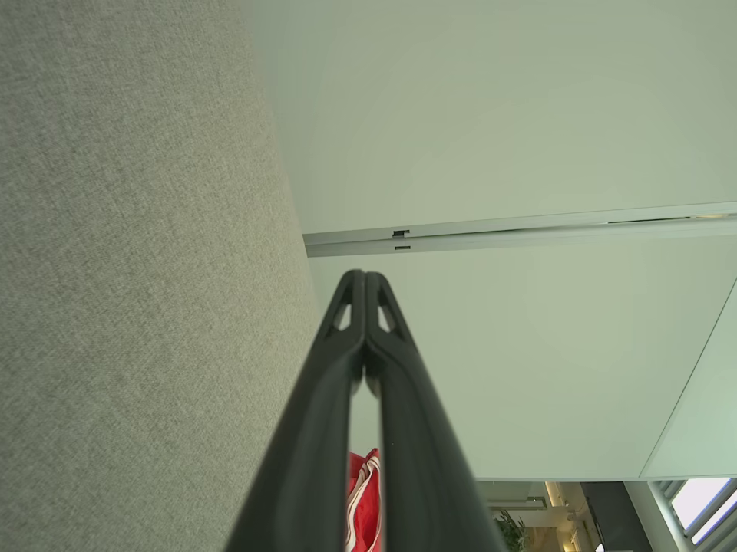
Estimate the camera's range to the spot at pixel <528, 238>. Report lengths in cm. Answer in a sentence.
The distance between the lens and the spot at pixel <528, 238> is 77.9 cm.
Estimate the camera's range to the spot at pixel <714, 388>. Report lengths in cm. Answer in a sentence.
The distance between the lens and the spot at pixel <714, 388> is 99.0 cm.
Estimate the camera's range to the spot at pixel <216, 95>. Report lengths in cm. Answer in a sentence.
The distance between the lens and the spot at pixel <216, 95> is 25.7 cm.
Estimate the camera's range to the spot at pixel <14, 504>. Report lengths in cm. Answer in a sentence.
The distance between the lens and the spot at pixel <14, 504> is 12.2 cm.
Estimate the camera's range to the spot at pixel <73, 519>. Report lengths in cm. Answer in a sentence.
The distance between the lens and the spot at pixel <73, 519> is 14.3 cm.
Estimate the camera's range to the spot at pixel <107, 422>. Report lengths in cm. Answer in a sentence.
The distance between the lens and the spot at pixel <107, 422> is 15.9 cm.
